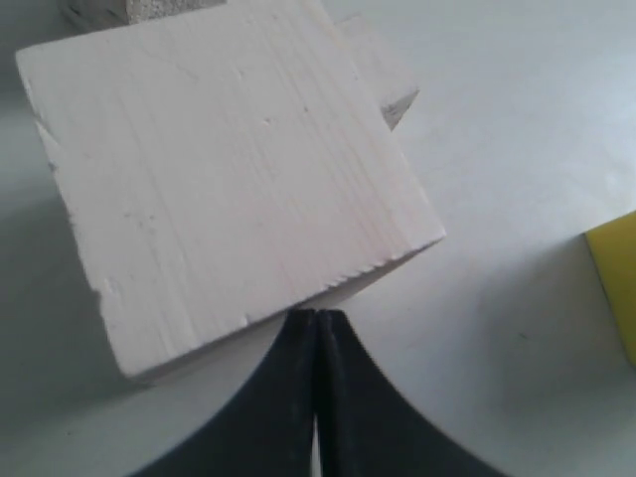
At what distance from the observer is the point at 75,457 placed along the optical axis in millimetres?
155

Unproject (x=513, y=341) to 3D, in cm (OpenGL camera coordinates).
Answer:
(8.0, -5.1, -20.0)

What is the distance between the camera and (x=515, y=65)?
0.25 metres

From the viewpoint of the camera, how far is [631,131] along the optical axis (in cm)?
25.1

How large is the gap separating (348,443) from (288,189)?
0.206 ft

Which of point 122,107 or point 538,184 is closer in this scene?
point 122,107

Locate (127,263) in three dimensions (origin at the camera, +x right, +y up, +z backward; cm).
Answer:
(-3.9, -1.0, -10.2)

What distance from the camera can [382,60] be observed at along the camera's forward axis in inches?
7.21

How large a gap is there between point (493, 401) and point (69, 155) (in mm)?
170

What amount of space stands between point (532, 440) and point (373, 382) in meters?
0.14

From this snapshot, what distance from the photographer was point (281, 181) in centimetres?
11.6

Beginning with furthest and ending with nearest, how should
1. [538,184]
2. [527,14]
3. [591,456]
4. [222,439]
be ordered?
1. [527,14]
2. [538,184]
3. [591,456]
4. [222,439]

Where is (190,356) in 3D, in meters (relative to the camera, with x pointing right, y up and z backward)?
(-0.027, -0.030, -0.105)

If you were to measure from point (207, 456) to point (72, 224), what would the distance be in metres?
0.06

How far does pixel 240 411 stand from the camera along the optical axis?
74mm

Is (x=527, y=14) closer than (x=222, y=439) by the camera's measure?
No

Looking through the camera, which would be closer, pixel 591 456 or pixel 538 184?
pixel 591 456

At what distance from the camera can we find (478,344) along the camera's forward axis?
19.6 centimetres

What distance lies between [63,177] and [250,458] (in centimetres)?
7.4

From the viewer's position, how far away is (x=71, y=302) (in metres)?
0.17

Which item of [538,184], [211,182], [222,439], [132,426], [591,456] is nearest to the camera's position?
[222,439]

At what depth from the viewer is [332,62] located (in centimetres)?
13.0

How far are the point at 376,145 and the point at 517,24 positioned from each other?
18.2cm
